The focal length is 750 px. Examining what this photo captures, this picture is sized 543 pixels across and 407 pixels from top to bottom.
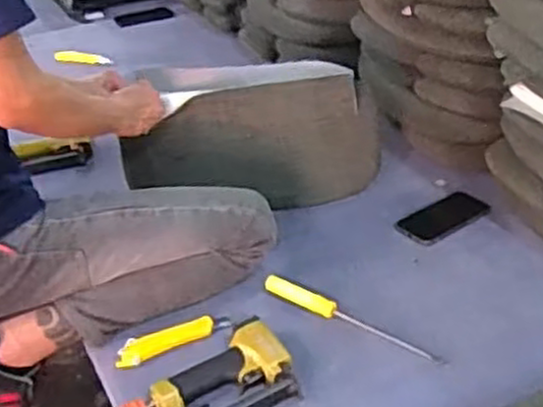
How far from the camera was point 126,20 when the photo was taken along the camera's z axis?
2.399m

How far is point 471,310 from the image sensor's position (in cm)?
106.8

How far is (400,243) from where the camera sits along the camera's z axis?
1211 millimetres

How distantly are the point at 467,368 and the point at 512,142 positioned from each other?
1.274 ft

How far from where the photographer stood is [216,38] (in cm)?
207.8

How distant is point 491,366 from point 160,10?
5.666ft

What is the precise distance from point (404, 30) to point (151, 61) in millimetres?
930

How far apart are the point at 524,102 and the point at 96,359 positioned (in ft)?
2.386

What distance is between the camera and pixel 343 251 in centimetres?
120.3

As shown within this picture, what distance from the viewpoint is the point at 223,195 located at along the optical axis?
1129 millimetres

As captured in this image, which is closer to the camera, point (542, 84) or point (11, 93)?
point (11, 93)

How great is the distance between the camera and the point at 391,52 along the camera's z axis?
148.2 centimetres

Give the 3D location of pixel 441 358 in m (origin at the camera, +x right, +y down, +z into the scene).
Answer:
(0.228, 0.208, 0.991)

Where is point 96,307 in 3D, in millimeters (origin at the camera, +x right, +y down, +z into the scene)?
(-239, 144, 1074)

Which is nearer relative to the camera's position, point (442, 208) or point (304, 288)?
point (304, 288)

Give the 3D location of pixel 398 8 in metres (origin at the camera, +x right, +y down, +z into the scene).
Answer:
(0.239, -0.366, 1.392)

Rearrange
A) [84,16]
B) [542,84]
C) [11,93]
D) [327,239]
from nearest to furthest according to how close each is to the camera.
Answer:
[11,93] < [542,84] < [327,239] < [84,16]

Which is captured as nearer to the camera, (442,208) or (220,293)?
(220,293)

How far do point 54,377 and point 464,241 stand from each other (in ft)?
3.975

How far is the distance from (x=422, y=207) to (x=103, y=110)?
560 millimetres

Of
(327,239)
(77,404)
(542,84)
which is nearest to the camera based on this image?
(542,84)

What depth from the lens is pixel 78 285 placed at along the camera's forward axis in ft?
3.438

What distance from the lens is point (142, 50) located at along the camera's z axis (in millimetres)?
2208
